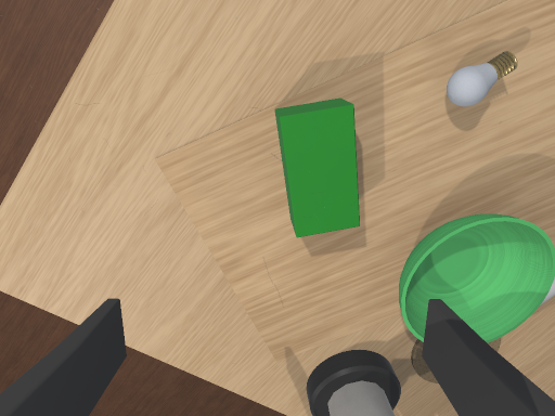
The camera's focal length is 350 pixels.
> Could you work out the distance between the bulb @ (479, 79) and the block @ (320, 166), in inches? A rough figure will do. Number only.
4
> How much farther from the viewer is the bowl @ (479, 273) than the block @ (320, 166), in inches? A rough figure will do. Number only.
3
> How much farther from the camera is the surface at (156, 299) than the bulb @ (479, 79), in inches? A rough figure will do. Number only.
3
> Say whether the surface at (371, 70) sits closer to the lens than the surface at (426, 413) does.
Yes
